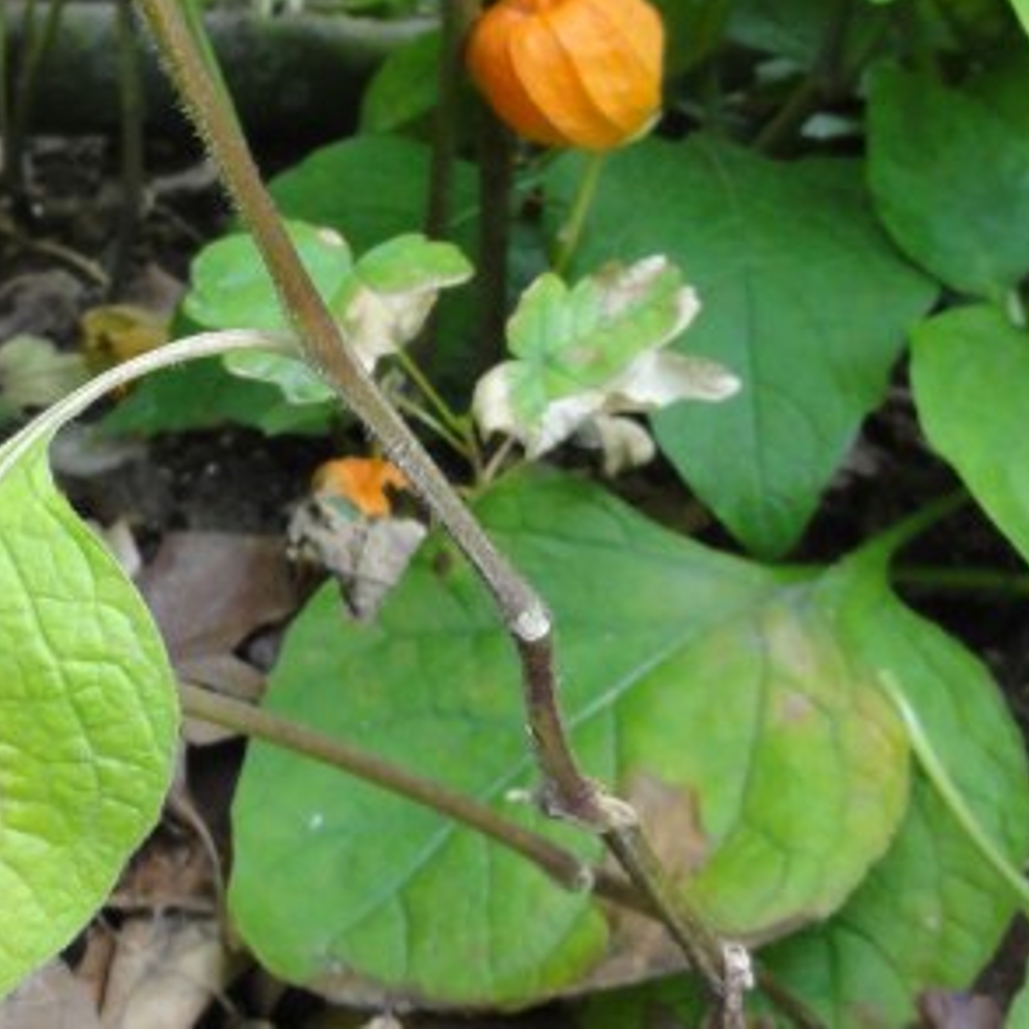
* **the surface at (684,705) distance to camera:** 47.9 centimeters.
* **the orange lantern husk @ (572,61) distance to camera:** 46.5 centimeters.
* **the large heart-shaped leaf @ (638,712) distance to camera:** 47.8 centimeters.
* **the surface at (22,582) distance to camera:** 35.7 centimeters.
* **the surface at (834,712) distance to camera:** 47.5 centimeters.
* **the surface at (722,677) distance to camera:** 48.3 centimeters.
